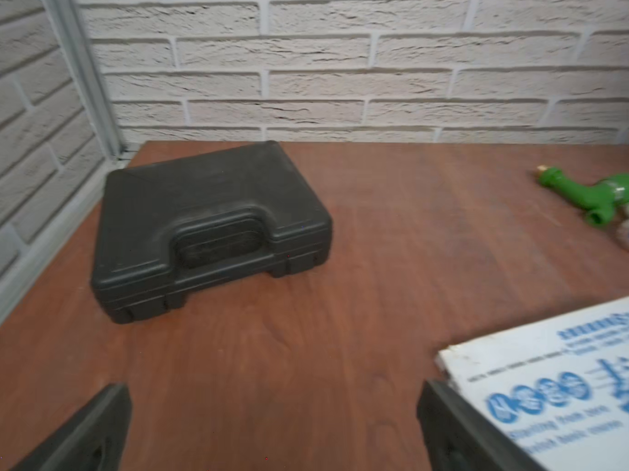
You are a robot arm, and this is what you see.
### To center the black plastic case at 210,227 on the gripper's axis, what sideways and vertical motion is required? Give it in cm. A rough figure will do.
Left: 7 centimetres, then down: 7 centimetres

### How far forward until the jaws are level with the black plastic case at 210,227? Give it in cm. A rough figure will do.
About 22 centimetres

